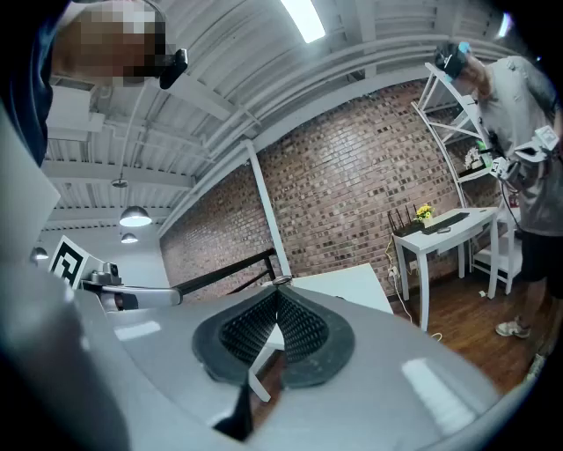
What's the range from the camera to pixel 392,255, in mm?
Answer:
1073 millimeters
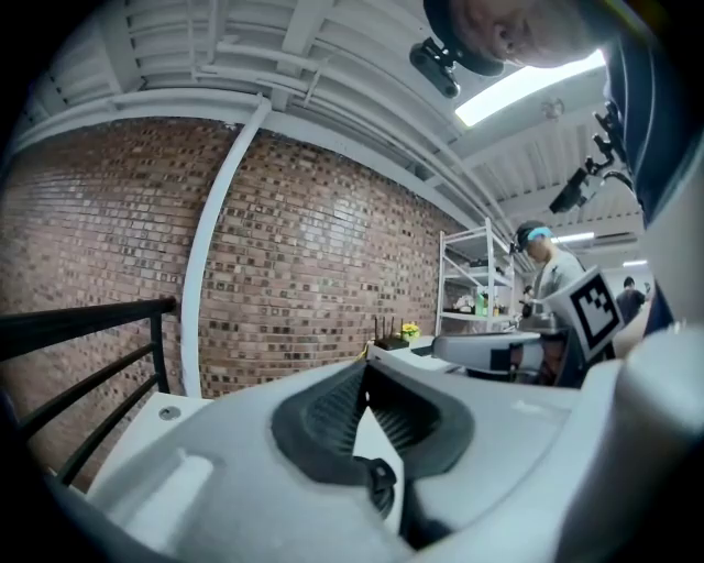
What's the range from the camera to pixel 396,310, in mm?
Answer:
1453 millimeters
